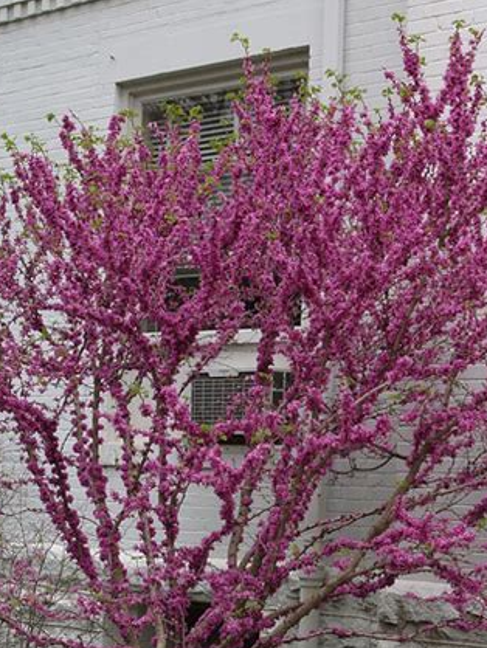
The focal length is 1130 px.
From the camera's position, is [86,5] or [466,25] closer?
[466,25]

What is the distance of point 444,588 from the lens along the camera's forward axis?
5410mm

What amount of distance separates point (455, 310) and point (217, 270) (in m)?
0.89

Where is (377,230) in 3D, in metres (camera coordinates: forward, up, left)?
(4.17, 0.34, -0.49)

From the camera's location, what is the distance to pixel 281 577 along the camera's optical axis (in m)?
4.19

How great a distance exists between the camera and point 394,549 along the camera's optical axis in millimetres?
3892

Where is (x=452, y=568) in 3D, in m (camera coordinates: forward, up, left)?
(4.35, -0.95, -0.81)

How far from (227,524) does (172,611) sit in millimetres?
525

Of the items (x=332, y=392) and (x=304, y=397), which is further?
(x=332, y=392)

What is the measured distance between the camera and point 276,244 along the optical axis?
4.24 metres

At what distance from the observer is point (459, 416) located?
4.09 meters

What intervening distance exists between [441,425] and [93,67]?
4418 millimetres

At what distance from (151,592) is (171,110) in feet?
7.19

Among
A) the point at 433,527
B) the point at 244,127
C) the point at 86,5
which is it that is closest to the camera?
the point at 433,527

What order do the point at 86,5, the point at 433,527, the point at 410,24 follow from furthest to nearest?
1. the point at 86,5
2. the point at 410,24
3. the point at 433,527

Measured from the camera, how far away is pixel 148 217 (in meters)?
4.32

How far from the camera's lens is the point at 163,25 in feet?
24.2

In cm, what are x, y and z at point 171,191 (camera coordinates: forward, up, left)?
(471, 55, 30)

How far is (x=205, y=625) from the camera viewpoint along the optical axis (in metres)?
4.15

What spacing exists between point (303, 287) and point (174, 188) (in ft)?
3.32

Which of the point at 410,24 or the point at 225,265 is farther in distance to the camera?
the point at 410,24

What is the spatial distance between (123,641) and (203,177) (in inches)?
86.0

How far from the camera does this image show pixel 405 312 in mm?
4226
